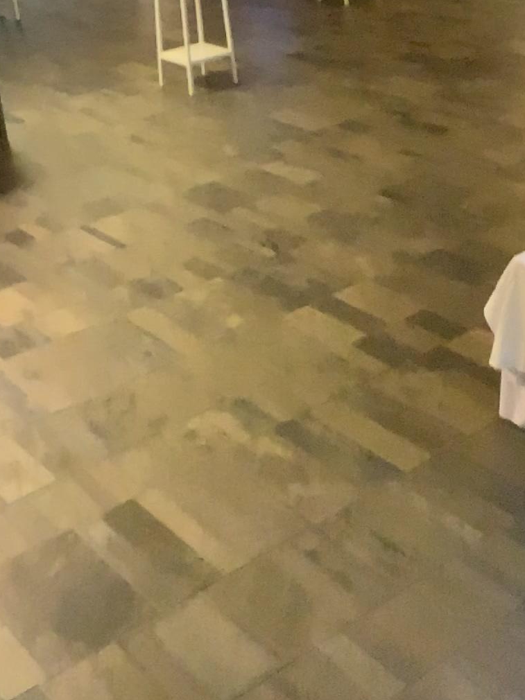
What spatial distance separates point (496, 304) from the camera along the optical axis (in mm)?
4390

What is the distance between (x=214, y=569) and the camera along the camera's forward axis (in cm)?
390

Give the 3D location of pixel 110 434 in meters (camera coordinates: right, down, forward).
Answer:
(-0.63, 0.35, 4.67)

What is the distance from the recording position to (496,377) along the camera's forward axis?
4.58m

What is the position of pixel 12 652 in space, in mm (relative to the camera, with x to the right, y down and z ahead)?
(-787, 949, 3613)

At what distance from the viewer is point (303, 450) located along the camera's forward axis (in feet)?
14.7

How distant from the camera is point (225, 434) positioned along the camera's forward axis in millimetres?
4609

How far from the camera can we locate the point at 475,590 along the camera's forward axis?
371 centimetres

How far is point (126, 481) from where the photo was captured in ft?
14.4

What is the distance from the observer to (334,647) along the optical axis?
353cm

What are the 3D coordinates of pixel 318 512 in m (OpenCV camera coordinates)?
(0.21, 0.59, 4.12)

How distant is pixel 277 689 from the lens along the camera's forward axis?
3.40 metres
